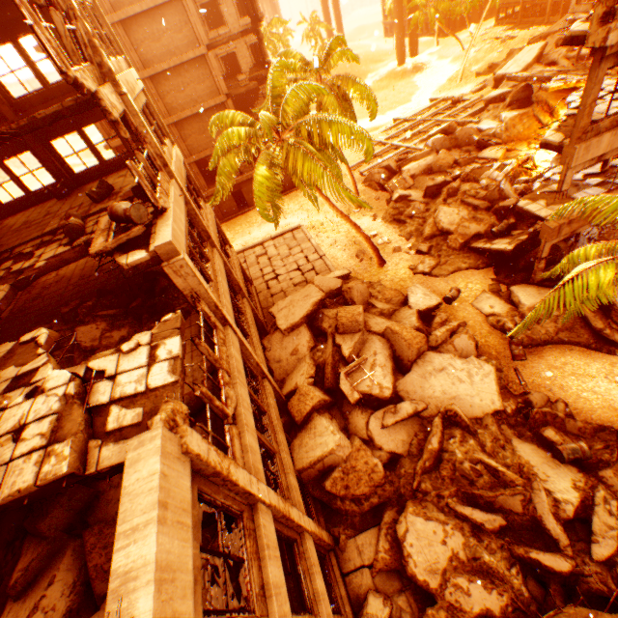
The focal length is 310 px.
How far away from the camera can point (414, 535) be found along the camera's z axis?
8984 millimetres

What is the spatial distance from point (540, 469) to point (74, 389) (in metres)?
12.6

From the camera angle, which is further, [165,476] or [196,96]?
[196,96]

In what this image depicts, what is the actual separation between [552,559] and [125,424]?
35.1 ft

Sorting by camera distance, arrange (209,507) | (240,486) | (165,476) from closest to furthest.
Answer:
1. (165,476)
2. (240,486)
3. (209,507)

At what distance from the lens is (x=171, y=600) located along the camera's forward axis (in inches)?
111

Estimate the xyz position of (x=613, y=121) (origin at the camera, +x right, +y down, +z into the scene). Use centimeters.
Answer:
(962, -593, 976)

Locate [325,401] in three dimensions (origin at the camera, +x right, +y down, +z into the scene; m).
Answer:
(0.65, 3.57, 11.95)

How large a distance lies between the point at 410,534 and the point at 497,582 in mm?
2379

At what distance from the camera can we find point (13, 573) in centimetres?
497

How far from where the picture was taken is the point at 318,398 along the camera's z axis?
11695 mm

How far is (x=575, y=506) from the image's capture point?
8.53 m

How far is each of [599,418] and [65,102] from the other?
66.9ft

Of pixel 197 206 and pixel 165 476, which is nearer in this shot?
pixel 165 476

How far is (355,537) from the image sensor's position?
1008 cm

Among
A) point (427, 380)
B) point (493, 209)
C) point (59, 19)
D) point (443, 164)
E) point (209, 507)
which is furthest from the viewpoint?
point (443, 164)

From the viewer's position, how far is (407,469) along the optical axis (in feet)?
34.0

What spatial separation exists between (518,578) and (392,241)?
16.5 meters

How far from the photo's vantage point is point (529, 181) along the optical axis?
18.4 m

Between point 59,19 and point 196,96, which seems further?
point 196,96

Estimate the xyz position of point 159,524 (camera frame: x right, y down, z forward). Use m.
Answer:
(-1.49, 2.16, 3.09)

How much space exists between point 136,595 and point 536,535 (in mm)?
10893

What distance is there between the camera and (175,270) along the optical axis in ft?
25.5
